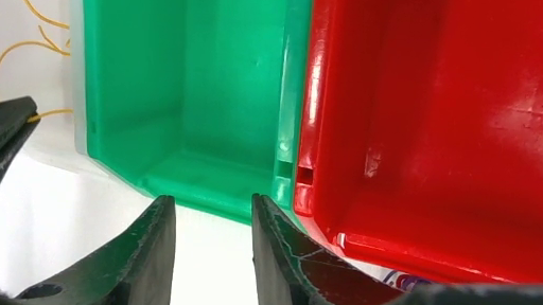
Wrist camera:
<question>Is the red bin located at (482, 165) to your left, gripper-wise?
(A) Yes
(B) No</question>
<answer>(B) No</answer>
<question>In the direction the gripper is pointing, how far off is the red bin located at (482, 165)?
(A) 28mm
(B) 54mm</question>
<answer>(B) 54mm</answer>
